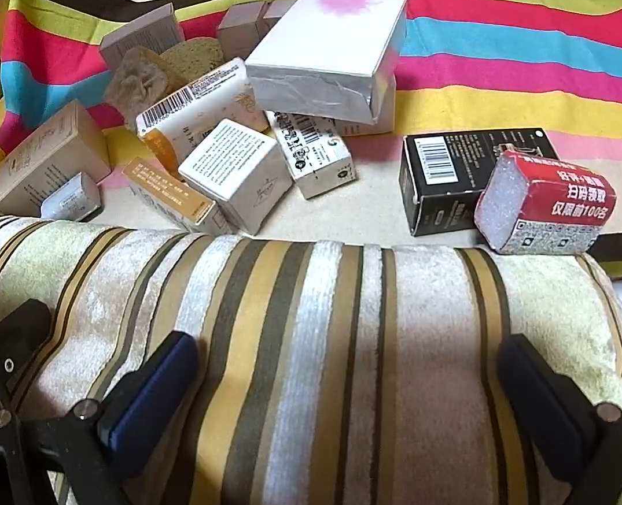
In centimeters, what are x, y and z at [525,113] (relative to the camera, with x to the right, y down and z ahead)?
(15.2, -10.0, 20.8)

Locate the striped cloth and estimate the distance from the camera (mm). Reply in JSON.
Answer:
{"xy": [516, 33], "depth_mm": 248}

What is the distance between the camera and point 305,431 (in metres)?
0.090

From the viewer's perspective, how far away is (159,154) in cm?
18.9

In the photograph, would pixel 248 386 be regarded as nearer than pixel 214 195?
Yes

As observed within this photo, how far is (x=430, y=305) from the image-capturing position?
0.374 ft

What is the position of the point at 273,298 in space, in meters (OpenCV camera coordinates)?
(-0.013, 0.015, 0.119)

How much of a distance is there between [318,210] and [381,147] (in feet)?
0.187

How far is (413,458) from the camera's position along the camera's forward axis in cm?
8.3

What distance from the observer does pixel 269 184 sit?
7.12 inches

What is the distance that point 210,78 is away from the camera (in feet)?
0.600

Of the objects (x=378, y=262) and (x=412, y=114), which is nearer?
(x=378, y=262)

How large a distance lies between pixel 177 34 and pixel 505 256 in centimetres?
33.7

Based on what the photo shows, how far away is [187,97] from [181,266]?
105 mm

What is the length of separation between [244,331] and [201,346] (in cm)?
1.6

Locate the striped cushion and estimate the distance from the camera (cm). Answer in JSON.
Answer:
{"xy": [284, 363], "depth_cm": 10.3}

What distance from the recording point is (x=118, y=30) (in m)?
0.269

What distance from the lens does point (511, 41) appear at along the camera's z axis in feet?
0.800
